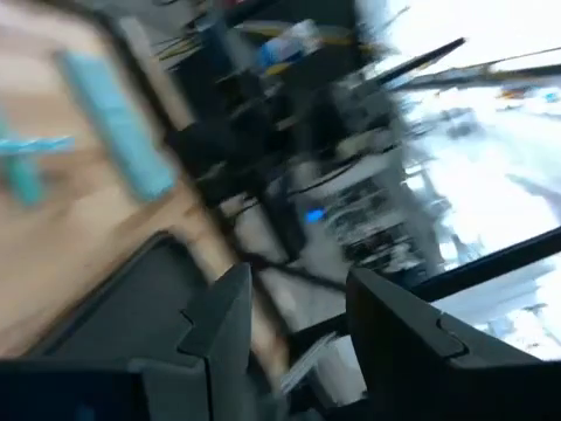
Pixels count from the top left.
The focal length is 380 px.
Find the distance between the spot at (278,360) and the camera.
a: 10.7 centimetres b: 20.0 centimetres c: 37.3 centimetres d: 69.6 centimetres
d: 69.6 centimetres
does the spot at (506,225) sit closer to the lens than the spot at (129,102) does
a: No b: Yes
a: No
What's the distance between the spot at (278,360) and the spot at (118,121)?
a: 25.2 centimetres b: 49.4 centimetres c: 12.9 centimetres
b: 49.4 centimetres
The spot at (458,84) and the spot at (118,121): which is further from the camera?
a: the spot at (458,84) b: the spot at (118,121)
a: the spot at (458,84)
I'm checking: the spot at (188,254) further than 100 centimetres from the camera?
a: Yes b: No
b: No
